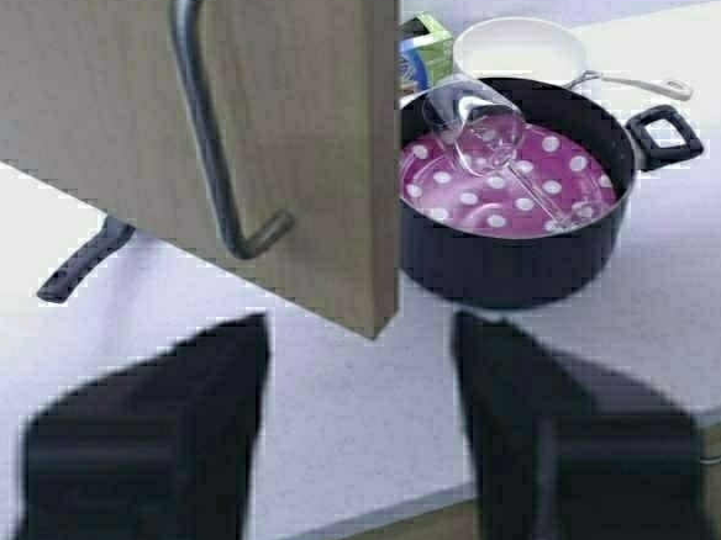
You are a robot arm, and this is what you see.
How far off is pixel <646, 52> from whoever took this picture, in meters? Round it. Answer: About 1.01 m.
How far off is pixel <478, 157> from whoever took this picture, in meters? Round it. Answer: About 0.76 m.
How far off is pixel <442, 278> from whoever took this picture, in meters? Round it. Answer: About 0.72 m.
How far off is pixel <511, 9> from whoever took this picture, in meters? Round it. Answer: About 1.01 m.
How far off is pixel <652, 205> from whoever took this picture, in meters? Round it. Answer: About 0.82 m.
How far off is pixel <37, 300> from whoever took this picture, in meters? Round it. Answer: About 0.77 m.
